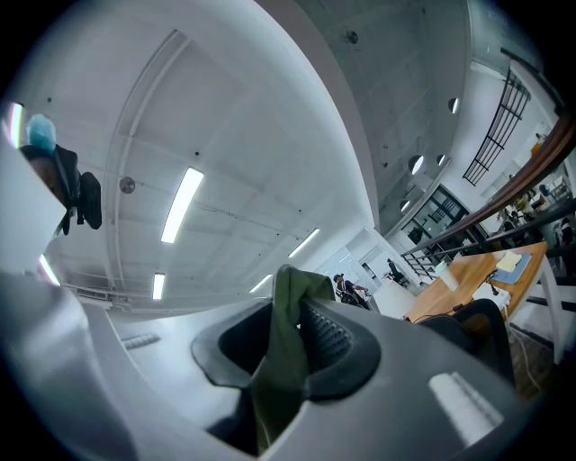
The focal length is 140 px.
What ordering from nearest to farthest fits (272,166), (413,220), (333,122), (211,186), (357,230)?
(333,122) → (211,186) → (272,166) → (357,230) → (413,220)

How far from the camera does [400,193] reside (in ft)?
15.662

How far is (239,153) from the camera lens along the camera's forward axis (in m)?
2.114

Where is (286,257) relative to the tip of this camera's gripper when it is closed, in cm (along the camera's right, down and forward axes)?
(-10.5, 101.7, 510.2)

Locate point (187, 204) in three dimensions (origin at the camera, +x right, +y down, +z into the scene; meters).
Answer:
(-1.234, -0.311, 1.407)

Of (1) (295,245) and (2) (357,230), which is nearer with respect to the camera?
(2) (357,230)

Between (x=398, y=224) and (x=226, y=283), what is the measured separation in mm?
7967

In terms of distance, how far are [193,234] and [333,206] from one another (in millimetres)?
4298

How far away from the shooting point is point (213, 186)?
2297 mm

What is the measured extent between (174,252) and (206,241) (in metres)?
0.888

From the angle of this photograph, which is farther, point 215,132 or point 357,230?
point 357,230

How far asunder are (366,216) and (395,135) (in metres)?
2.537

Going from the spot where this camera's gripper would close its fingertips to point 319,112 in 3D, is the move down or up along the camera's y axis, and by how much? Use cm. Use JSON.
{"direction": "up", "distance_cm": 121.9}

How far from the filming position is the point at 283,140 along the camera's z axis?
2293 millimetres

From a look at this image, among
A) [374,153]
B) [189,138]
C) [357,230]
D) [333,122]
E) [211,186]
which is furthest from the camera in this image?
[357,230]

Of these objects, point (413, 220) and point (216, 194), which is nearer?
point (216, 194)

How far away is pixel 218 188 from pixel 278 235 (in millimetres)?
2477

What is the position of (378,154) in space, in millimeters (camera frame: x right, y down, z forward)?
(2428, -2080, 3040)

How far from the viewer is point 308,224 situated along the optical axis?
473.0 cm

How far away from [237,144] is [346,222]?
3.858 meters

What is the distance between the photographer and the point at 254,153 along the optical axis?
223.6cm

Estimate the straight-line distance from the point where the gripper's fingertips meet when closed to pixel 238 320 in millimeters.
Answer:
46

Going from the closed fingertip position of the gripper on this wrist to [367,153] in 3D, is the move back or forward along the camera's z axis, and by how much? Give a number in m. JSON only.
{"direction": "forward", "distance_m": 1.226}

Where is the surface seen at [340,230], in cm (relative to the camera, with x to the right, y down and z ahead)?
(172.6, 1.6, 442.4)

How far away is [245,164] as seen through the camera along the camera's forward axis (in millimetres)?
2311

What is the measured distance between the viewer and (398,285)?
0.590 meters

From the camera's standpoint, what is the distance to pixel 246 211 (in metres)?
3.097
